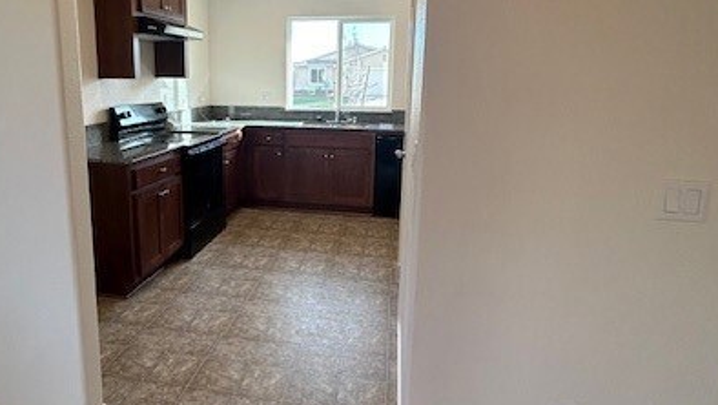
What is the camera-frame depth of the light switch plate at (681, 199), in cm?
137.4
